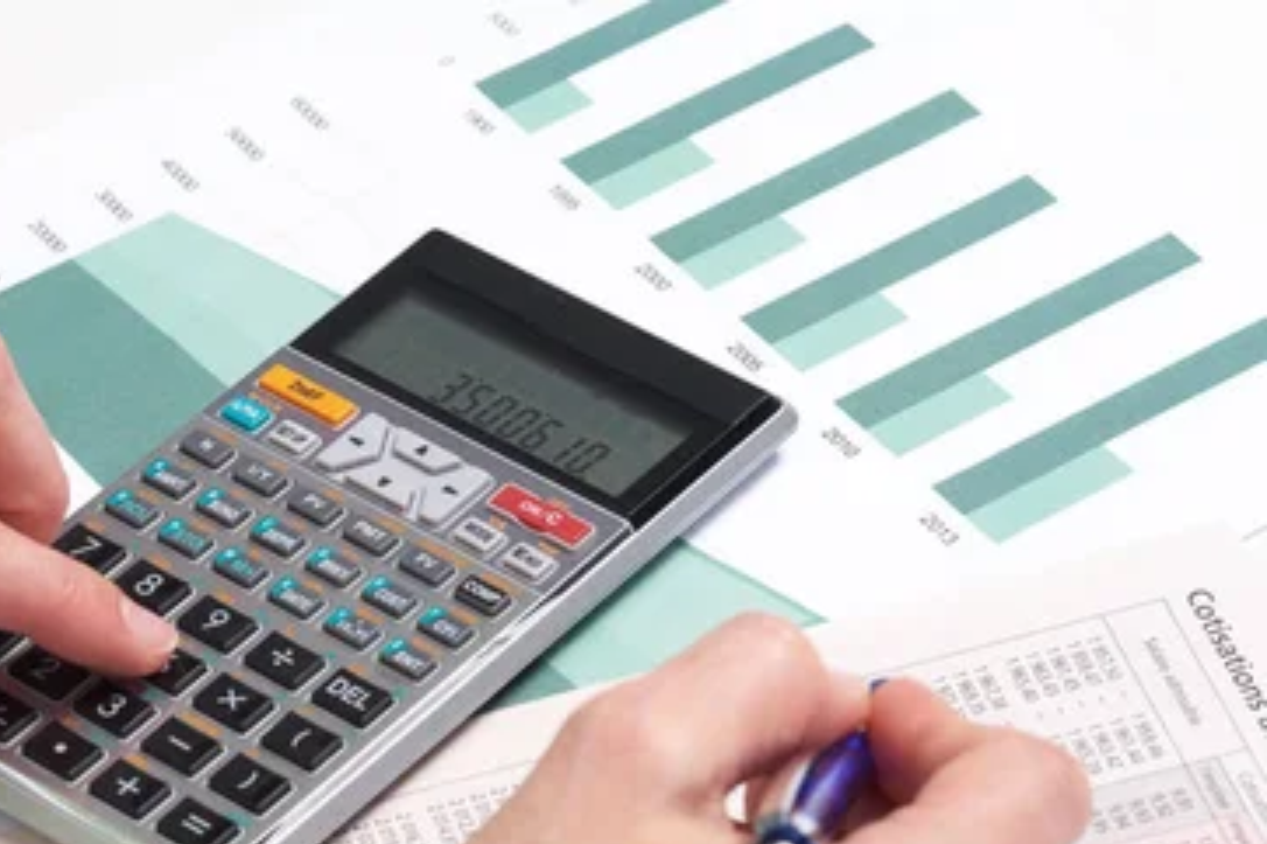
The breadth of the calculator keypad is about 69 millimetres.
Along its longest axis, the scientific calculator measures 151 millimetres.
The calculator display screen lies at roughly 791 millimetres from the camera.
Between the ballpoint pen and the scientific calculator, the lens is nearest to the ballpoint pen.
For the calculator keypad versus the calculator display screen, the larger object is the calculator keypad.
